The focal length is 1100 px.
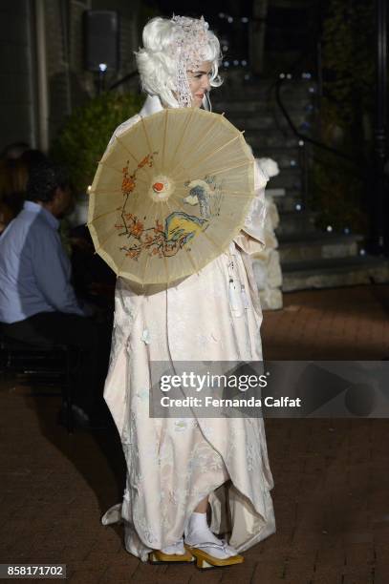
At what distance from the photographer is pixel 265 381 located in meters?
7.52

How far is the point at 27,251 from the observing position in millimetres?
6746

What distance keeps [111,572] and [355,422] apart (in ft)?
9.00

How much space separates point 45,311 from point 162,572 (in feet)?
8.93

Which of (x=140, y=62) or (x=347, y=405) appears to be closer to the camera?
(x=140, y=62)

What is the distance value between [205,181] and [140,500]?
1.33 metres

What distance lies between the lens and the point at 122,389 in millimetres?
4645

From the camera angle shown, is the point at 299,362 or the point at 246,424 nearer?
the point at 246,424

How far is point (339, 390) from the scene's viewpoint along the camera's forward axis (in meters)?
7.73

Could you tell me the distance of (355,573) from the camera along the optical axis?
447 centimetres

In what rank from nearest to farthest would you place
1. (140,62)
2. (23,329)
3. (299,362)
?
(140,62), (23,329), (299,362)

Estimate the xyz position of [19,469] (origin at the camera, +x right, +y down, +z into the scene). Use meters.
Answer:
(-0.96, 0.98, 6.05)

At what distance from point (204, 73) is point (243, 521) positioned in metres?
1.86

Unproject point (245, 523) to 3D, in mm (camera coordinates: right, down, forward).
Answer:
(213, 975, 4621)

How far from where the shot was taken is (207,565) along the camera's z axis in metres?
4.54

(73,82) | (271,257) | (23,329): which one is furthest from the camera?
(73,82)

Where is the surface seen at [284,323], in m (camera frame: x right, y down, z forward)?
(0.84, 0.30, 10.29)

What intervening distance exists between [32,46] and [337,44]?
17.6ft

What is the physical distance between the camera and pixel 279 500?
17.8ft

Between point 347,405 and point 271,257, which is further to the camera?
point 271,257

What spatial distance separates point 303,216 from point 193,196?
9.66m

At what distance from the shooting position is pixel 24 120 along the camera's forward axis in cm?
1231

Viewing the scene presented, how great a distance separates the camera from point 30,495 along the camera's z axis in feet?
18.4
